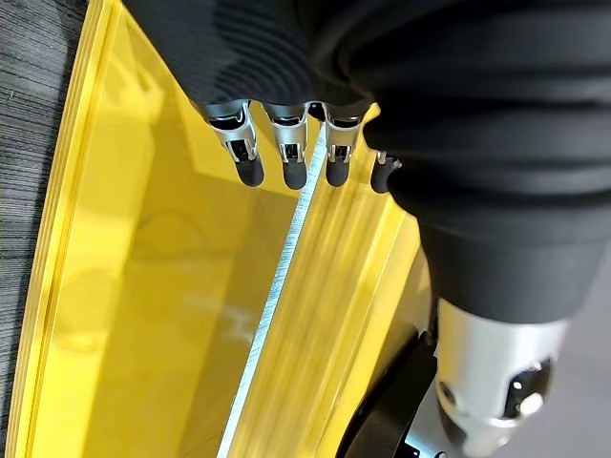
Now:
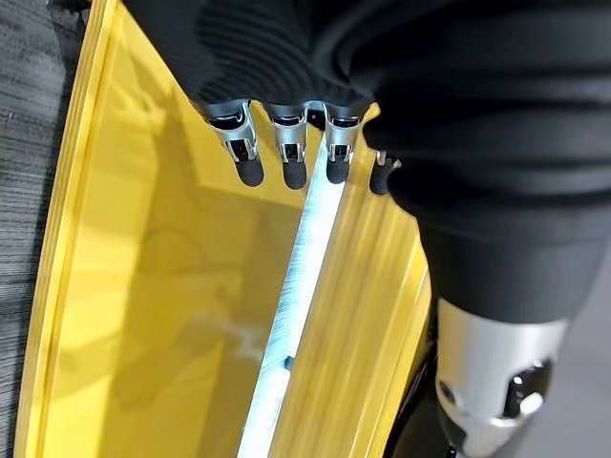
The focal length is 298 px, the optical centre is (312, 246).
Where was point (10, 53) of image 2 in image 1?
[12, 32]
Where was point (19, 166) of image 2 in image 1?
[20, 144]
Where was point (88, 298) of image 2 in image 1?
[83, 275]
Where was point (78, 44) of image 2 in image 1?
[80, 23]
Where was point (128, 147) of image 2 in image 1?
[125, 130]
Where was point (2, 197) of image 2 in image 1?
[3, 175]
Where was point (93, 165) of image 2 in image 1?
[90, 146]
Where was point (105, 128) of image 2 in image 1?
[103, 110]
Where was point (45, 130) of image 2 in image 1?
[45, 109]
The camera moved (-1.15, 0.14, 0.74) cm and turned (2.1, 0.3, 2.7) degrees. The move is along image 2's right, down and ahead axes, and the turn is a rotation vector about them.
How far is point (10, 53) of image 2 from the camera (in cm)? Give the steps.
In image 1: (12, 32)
Lens distortion: too large to triangulate
Depth: about 26.8 cm
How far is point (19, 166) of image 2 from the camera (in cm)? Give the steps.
In image 1: (20, 144)
Lens distortion: small
Without the rotation = (20, 144) rotated by (-2.1, -0.3, -2.7) degrees = (16, 169)
Parallax in x = 16 - 19 = -3 px, too small to triangulate
Depth: about 29.5 cm
